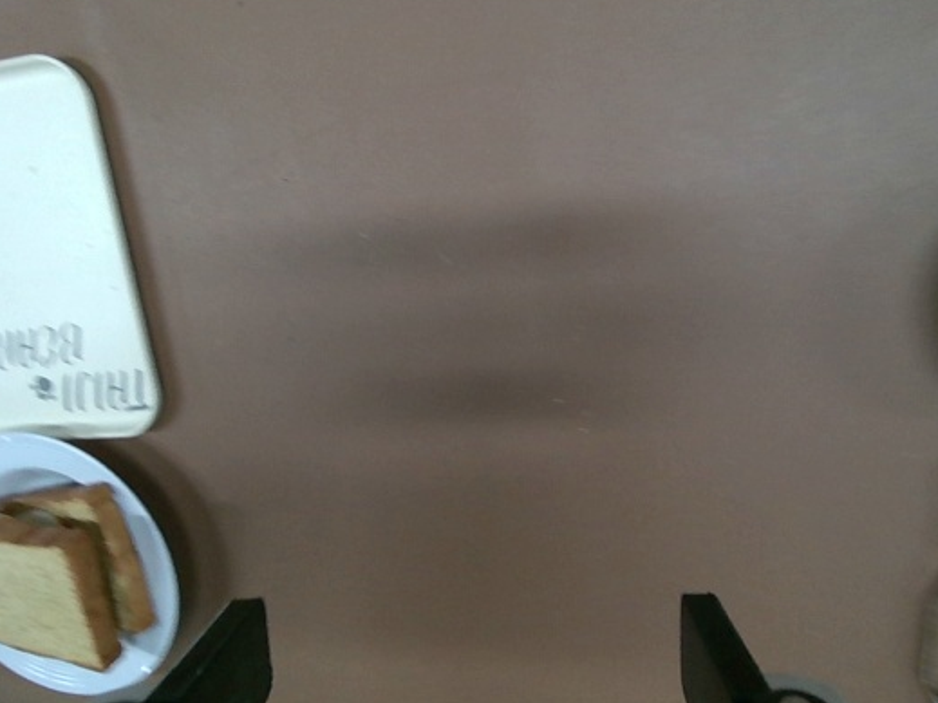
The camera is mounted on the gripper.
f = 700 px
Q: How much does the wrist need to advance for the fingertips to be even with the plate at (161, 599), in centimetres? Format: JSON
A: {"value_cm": 33}
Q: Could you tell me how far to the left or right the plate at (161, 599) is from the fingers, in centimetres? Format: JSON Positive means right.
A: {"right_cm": -25}
